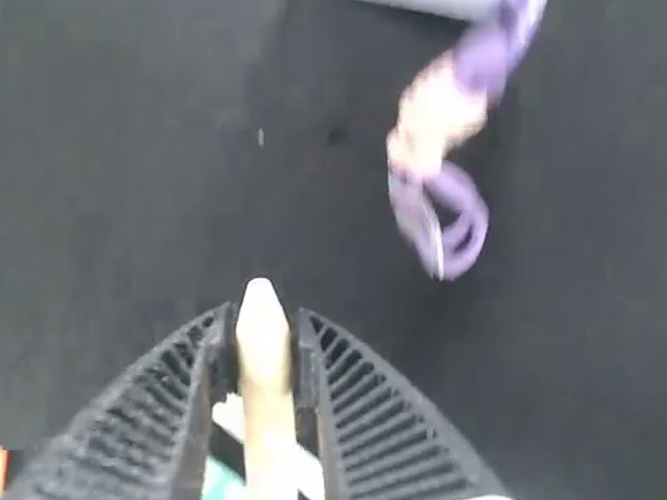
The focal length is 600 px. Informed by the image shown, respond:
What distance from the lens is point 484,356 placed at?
0.868 feet

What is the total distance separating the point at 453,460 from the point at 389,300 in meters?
0.18

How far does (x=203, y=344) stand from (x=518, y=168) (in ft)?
0.63

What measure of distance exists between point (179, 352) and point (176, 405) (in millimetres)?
17

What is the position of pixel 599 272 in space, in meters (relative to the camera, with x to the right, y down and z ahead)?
(0.113, 0.009, 0.262)

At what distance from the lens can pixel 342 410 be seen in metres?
0.10

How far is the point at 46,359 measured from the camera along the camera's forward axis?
10.37 inches

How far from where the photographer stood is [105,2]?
26.2 centimetres

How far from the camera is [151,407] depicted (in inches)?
3.73

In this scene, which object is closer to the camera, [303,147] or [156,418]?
[156,418]

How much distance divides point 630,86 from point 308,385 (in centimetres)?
22.9

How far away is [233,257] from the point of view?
274mm

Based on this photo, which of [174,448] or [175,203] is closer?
[174,448]

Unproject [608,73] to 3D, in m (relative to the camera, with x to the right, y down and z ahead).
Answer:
(0.121, -0.078, 0.273)

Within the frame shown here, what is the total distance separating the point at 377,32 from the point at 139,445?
230 millimetres

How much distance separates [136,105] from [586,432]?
0.778ft

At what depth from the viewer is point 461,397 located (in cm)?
26.1

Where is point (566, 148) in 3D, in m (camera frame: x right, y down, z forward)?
(0.101, -0.044, 0.267)

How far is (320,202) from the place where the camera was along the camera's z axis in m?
0.28

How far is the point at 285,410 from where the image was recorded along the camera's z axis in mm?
130

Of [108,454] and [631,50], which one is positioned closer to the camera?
[108,454]
